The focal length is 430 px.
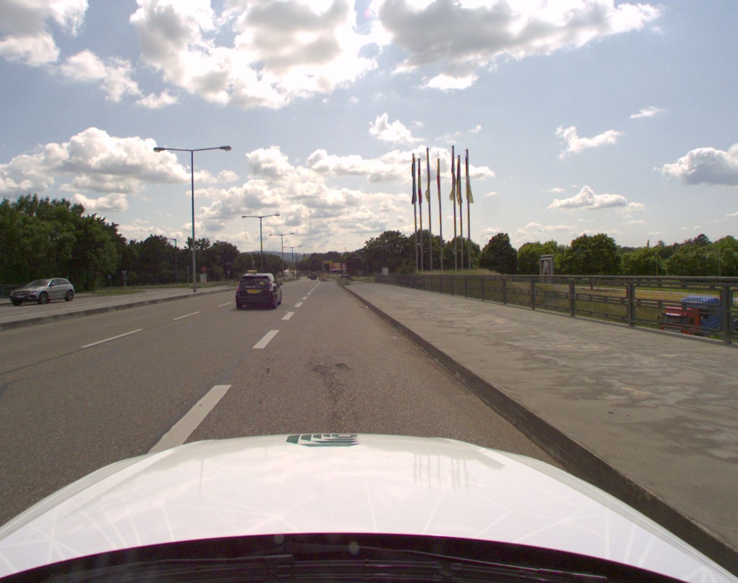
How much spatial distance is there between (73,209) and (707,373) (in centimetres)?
5106

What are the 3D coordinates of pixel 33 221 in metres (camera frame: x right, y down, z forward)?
(-29.87, -6.09, 35.01)

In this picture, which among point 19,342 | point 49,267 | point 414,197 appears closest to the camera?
point 19,342

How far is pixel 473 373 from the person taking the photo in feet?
19.6

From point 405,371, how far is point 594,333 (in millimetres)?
4185

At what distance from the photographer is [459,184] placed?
72170 mm

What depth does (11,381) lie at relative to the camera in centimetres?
555

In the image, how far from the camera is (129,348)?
8.20 metres

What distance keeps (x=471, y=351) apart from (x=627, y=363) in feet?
6.69

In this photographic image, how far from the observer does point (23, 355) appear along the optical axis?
720cm

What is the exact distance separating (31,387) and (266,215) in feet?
194

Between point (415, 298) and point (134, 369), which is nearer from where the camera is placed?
point (134, 369)

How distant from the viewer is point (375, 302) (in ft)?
59.8

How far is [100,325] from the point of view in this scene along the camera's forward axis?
439 inches

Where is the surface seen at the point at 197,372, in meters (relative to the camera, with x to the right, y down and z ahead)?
(-2.60, 1.21, 6.34)

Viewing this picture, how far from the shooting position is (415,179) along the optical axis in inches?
2737

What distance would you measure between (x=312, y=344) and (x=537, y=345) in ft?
13.7

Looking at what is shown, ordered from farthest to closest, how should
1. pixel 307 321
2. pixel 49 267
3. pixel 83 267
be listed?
pixel 83 267 > pixel 49 267 > pixel 307 321

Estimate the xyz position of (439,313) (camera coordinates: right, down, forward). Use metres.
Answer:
(1.97, 0.62, 13.07)

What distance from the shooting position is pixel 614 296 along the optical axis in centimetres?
1049

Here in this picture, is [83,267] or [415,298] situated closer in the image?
[415,298]

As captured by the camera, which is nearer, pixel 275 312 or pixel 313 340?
pixel 313 340

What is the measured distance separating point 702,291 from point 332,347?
21.4 feet
